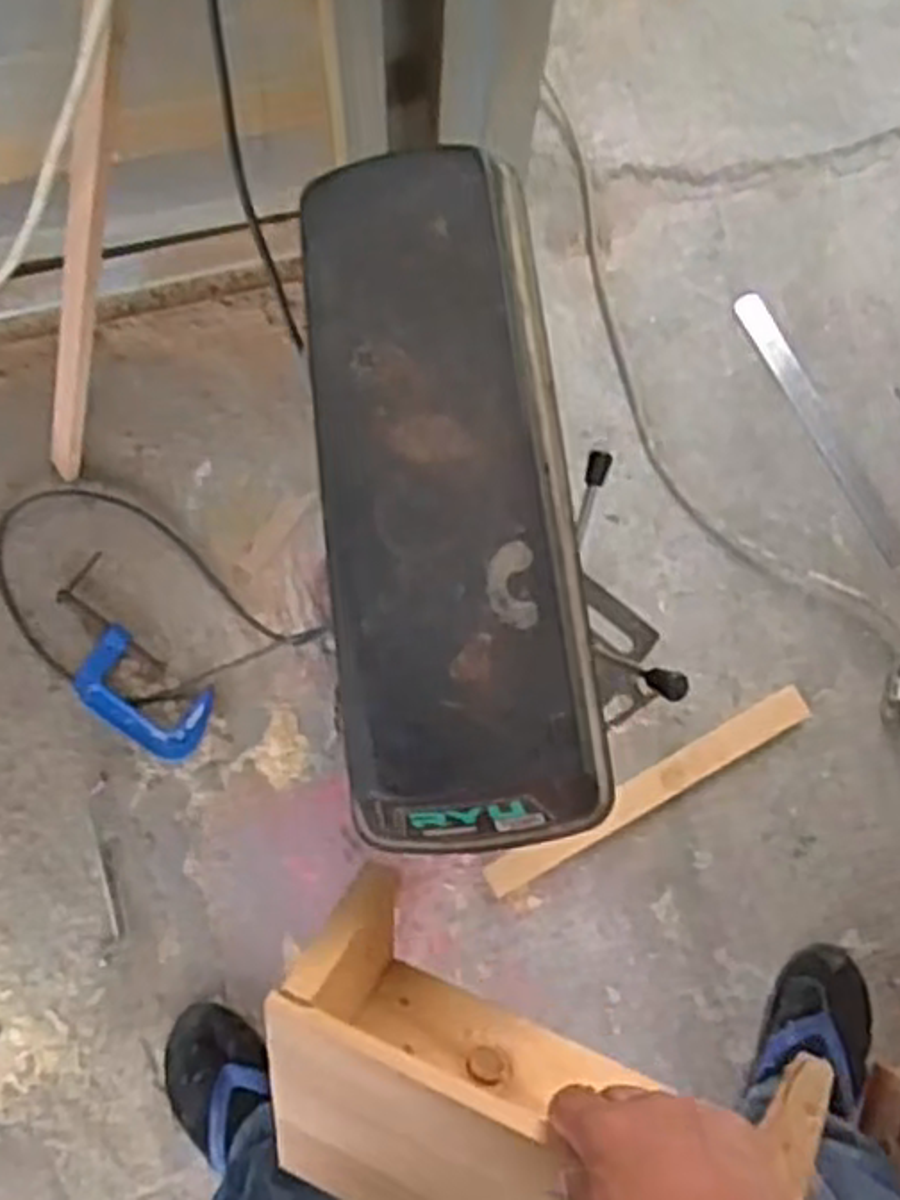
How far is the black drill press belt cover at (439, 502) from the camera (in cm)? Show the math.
Edge pixels: (389, 152), (493, 852)
Physical size ≈ 38.5 cm
Size in the image = √((493 - 389)² + (852 - 152)²) = 708 px
Focal length ≈ 1170 px
Depth = focal length · physical size / size in the image = 1170 · 38.5 / 708 = 63.6 cm
